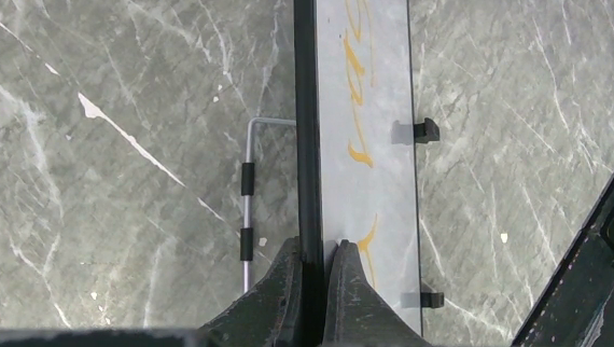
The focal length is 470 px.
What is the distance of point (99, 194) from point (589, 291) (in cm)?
48.5

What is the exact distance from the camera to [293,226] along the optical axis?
0.390 meters

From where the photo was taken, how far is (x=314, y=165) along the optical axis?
13.0 cm

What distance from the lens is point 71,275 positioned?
1.114 ft

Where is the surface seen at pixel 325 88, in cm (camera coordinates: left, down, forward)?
(-0.6, -2.5, 14.1)

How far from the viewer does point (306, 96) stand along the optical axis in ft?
0.434

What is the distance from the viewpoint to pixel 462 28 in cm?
47.0

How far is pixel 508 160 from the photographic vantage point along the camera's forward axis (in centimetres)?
46.6

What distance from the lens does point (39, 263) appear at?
33.5cm

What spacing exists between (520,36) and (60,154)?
454mm

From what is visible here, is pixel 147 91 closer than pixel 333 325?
No

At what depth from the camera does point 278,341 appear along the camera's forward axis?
72 millimetres

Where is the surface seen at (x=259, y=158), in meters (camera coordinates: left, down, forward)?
(0.039, -0.012, 0.390)

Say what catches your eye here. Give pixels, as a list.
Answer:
- whiteboard [363,43]

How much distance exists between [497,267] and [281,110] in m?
0.259

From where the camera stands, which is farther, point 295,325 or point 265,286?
point 265,286

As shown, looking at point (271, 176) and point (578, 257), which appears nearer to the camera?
point (271, 176)

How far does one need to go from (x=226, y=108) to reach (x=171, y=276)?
14.0cm
